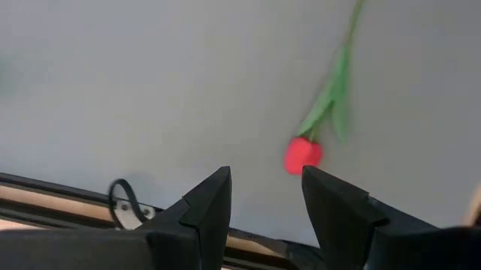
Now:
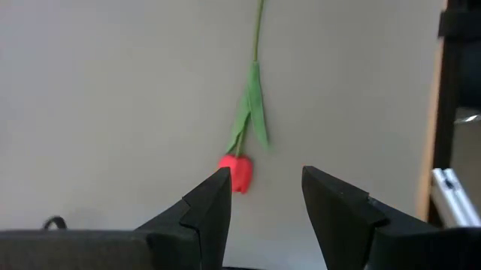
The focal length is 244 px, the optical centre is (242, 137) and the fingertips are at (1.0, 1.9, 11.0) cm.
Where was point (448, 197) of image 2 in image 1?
out of view
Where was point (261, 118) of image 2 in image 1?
[343, 107]
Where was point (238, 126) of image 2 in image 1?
[318, 111]
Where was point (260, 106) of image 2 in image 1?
[344, 96]
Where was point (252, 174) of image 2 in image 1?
[320, 158]
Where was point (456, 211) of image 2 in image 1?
out of view
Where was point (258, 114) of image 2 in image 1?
[341, 103]
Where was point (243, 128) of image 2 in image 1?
[322, 114]
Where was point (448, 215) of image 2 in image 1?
out of view
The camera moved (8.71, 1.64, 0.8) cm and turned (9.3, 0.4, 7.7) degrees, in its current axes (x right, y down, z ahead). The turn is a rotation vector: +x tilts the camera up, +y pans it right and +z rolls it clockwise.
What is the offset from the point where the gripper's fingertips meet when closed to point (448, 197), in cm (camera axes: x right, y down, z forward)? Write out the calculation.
In image 1: out of view, so can't triangulate
Depth by eye ≈ 26.0 cm
Right of the camera ≈ 22.2 cm
Down from the camera ≈ 6.5 cm
From the fingertips = (right, down, depth) - fingertips = (22.2, 6.5, 26.0) - (1.0, 1.9, 11.0) = (21.2, 4.6, 15.0) cm
Between the fingers? no
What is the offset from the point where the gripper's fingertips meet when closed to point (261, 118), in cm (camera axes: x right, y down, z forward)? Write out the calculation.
In image 1: (343, 107)
Lens distortion: small
With the camera's turn undone = (343, 107) rotated by (-9.3, -0.4, -7.7) degrees = (338, 134)
Disparity in x = 338 - 261 = 77 px
Pixels from centre = 338 - 242 = 96 px
Depth = (focal length * move right - pixels from centre * move ahead) / disparity = (244 * 8.71 - 96 * 0.8) / 77 = (2125.24 - 76.8) / 77 = 2048.44 / 77 = 26.6 cm
Right of the camera = (x - centre x) * depth / focal length = (261 - 242) * 26.6 / 244 = 2.1 cm
Down from the camera = (y - centre y) * depth / focal length = (118 - 137) * 26.6 / 244 = -2.1 cm
From the fingertips = (right, down, depth) - fingertips = (2.1, -2.1, 26.6) - (1.0, 1.9, 11.0) = (1.1, -4.0, 15.6) cm
Between the fingers? no
